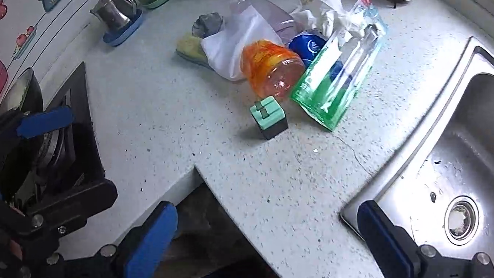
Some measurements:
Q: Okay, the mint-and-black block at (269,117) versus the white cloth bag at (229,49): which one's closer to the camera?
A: the mint-and-black block
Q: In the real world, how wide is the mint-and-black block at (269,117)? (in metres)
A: ~0.029 metres
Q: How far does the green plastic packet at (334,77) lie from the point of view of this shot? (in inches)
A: ~9.4 inches
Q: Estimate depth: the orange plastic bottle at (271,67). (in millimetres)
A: ~219 millimetres
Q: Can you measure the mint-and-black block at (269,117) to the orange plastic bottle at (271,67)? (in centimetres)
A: ~5.1 centimetres
